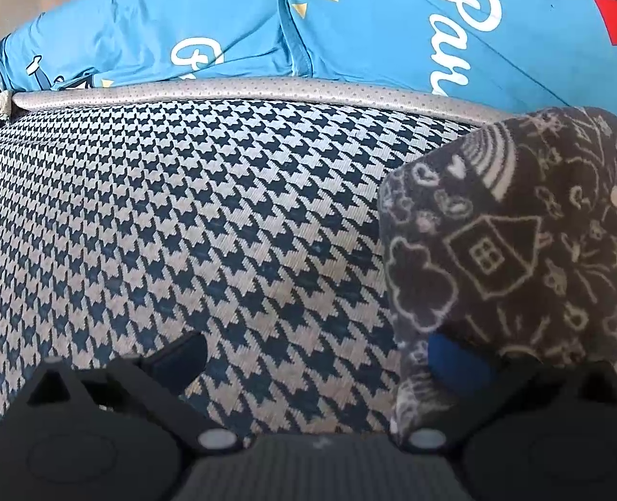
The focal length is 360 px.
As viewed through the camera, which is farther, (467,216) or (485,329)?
(467,216)

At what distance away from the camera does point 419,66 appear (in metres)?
0.29

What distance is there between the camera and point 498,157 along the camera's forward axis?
5.97 inches

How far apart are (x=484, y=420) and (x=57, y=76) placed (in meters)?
0.68

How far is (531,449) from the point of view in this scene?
48 mm

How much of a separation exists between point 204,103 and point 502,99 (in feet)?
0.99

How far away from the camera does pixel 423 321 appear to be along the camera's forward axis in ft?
0.43

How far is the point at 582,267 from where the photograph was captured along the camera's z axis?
0.12 m

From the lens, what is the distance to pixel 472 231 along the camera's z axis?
5.49 inches

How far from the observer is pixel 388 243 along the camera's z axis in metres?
0.16

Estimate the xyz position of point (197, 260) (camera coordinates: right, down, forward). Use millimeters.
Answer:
(-69, 6, 215)

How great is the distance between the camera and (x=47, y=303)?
0.670 feet

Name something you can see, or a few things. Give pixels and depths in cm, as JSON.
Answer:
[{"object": "dark grey fleece garment", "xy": [528, 232], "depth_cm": 13.0}]

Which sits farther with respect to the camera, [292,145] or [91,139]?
[91,139]

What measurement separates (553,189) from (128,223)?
272 mm

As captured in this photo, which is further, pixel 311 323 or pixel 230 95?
pixel 230 95

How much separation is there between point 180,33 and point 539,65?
1.295 ft

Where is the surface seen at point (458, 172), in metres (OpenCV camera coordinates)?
(0.071, -0.037, 0.156)
